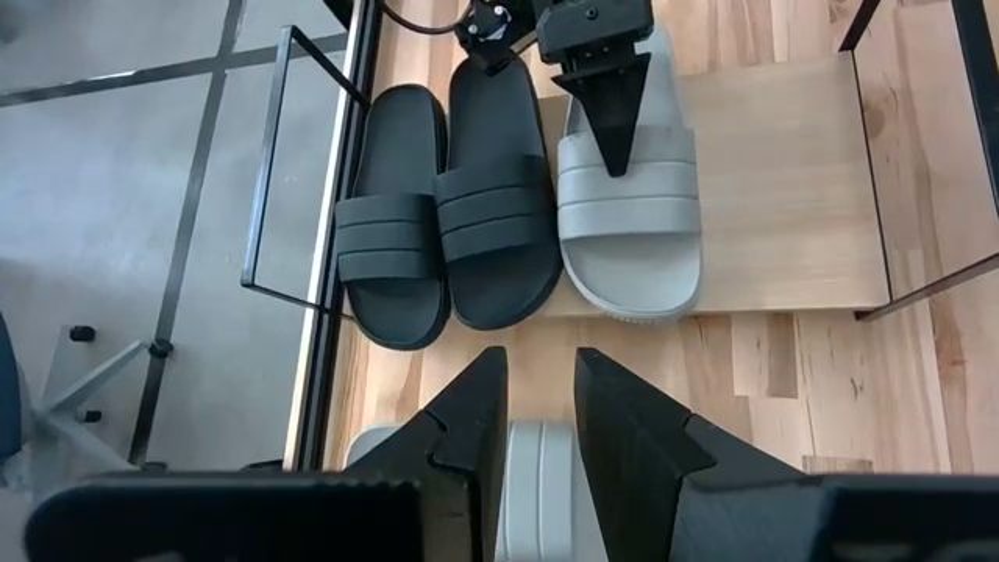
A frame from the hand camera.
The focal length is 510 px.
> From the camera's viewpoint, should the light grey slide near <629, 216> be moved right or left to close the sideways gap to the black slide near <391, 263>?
Left
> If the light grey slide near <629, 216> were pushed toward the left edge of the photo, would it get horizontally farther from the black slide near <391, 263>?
No
